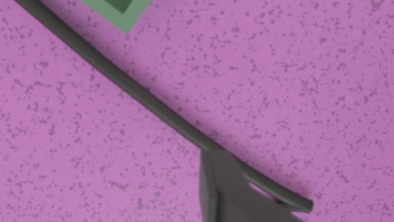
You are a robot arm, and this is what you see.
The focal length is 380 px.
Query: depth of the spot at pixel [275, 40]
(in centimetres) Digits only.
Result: 16.9
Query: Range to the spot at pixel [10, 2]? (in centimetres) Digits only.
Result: 15.5
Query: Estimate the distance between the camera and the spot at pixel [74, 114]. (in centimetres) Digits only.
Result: 17.1
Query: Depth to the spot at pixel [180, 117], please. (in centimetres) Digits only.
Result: 17.1
